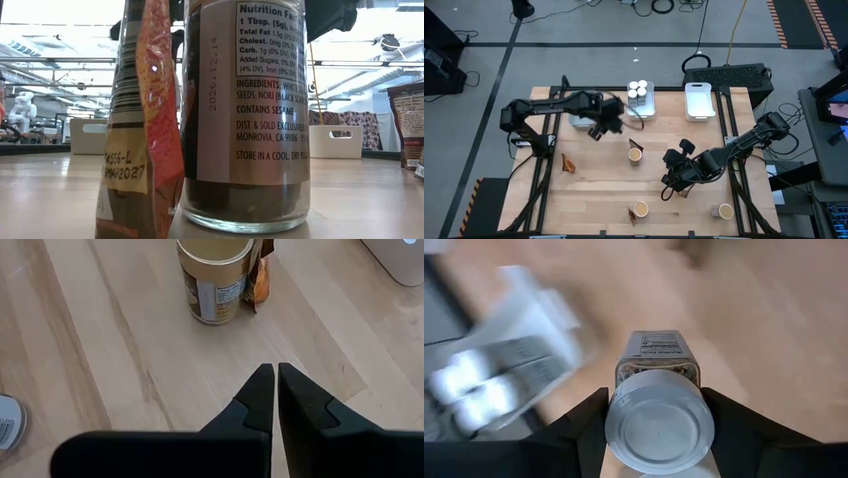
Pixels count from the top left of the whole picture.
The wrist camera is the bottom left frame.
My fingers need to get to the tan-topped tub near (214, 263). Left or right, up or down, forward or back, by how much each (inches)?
left: 1.3 inches, up: 1.1 inches and forward: 4.0 inches
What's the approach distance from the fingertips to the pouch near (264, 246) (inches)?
4.5 inches
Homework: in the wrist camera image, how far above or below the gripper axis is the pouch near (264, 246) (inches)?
up: 1.5 inches
